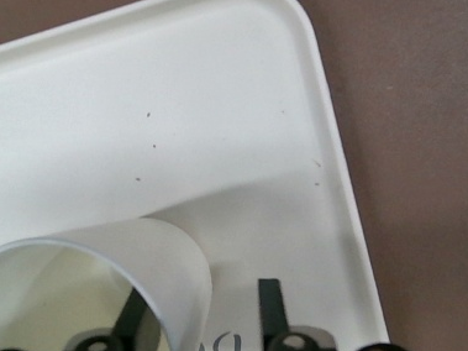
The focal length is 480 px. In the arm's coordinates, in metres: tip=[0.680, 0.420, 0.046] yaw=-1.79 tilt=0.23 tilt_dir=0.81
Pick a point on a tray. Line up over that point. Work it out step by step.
Tray: at (175, 106)
Where the gripper would land: (206, 304)
Gap right in the picture ≈ -0.024 m
Gap up in the picture ≈ 0.070 m
Picture right, in the arm's axes = (cos(yaw), sin(yaw)) = (cos(-1.79), sin(-1.79)) = (-0.217, -0.976)
Picture up, in the arm's axes = (-sin(yaw), cos(yaw)) = (0.976, -0.217)
Move = gap right × picture right + gap up × picture up = -0.024 × (-0.217, -0.976) + 0.070 × (0.976, -0.217) = (0.074, 0.008) m
Target = tip + move = (0.680, 0.420) + (0.074, 0.008) = (0.754, 0.428) m
Length of the move = √(0.074² + 0.008²) = 0.074 m
Lined up already (within 0.02 m)? 0.074 ≥ 0.02, so no
